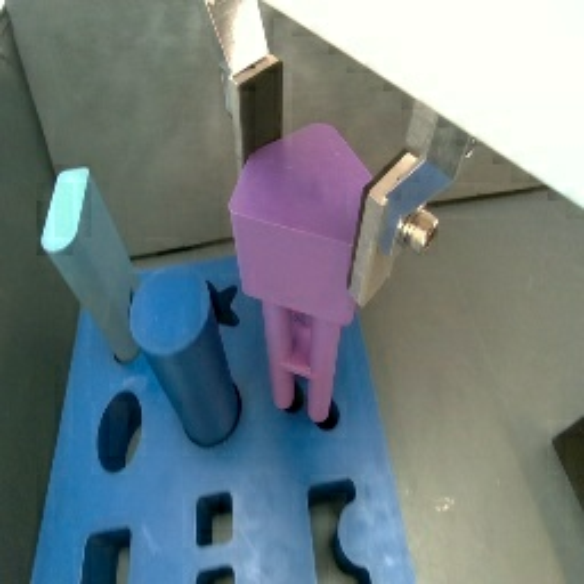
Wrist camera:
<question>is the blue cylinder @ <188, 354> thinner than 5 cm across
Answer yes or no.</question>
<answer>Yes.</answer>
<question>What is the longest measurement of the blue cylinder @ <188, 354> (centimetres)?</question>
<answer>It's about 10 cm long.</answer>
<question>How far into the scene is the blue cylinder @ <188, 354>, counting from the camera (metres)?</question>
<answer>About 0.17 m from the camera.</answer>
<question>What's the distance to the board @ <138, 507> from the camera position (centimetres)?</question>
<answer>The depth is 23 cm.</answer>
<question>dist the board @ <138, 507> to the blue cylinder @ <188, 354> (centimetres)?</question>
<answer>Just about 11 cm.</answer>
